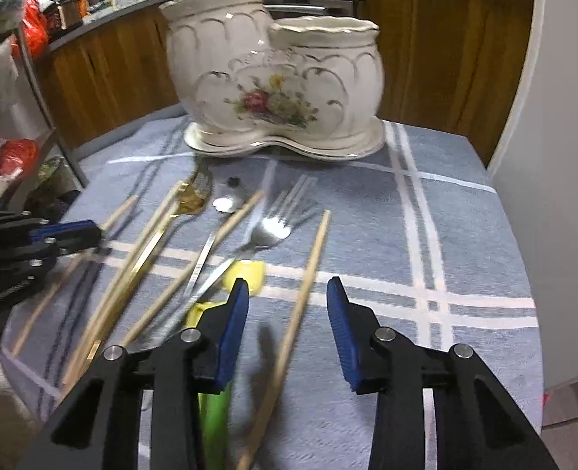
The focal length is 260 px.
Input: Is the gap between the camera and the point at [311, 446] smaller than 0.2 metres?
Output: Yes.
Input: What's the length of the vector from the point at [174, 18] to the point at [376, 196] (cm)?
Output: 20.5 centimetres.
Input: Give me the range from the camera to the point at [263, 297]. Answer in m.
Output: 0.152 metres.
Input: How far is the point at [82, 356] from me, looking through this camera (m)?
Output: 0.122 metres.
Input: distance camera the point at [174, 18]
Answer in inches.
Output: 5.0 inches.
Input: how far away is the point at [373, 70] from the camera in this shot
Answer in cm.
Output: 15.2 centimetres.
